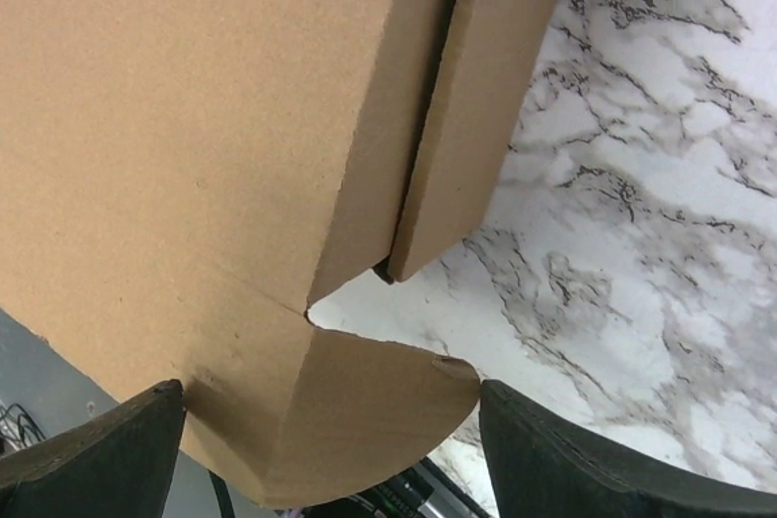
On which side, left or right, of the fingers is the cardboard at (x=154, y=174)? -> left
How far is it, along the gripper's heading, from the fingertips to the cardboard at (x=154, y=174)? (in m) No need to be exact. Number only. -> 0.03
